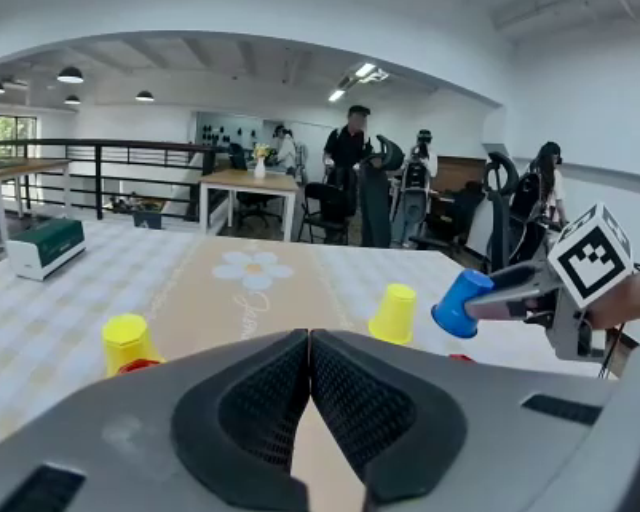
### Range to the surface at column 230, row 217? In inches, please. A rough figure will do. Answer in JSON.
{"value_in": 110}

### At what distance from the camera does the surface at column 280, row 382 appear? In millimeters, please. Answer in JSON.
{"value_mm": 91}

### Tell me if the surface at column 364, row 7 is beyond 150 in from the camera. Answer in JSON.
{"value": false}

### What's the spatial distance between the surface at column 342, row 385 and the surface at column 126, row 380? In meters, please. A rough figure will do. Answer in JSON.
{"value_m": 0.08}

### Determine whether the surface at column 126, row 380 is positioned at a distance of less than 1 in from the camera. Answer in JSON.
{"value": false}

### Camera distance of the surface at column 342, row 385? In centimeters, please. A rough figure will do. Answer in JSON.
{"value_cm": 9}

